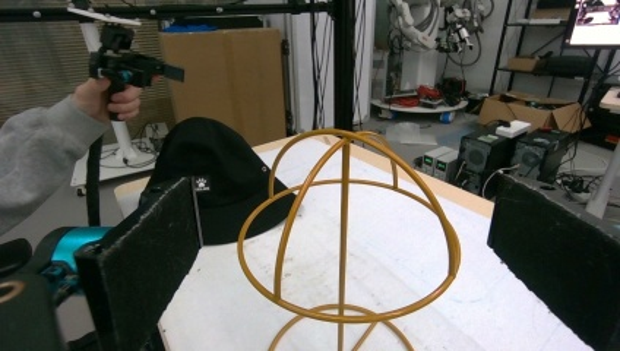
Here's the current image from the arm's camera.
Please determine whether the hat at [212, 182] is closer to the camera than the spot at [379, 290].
no

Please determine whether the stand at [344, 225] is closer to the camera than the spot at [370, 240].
yes

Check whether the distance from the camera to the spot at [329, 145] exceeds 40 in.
no

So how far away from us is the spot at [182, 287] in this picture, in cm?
Close to 42.8 cm.

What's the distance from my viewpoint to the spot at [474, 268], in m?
Estimated at 0.438 m.

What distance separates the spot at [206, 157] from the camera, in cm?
That's 54.2 cm.

